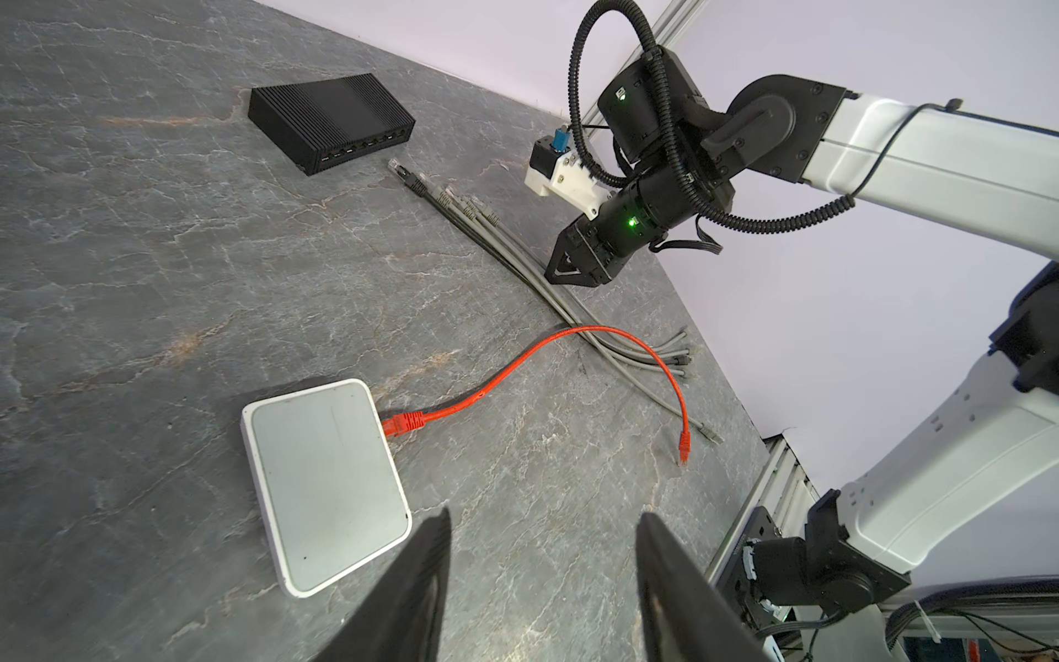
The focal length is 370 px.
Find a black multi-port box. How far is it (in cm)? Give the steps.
Location: (332, 120)
Edge pixels: (265, 133), (410, 115)
Size in the image = √((410 − 265)² + (133 − 115)²) = 146 px
Physical size ≈ 14.3 cm
Distance from the camera = focal length × physical size / size in the image = 370 × 14.3 / 146 = 36.2 cm
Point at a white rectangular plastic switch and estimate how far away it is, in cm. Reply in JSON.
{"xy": [336, 516], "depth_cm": 21.5}
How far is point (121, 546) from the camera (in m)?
0.177
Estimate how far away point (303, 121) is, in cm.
32.1
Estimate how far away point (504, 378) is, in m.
0.362
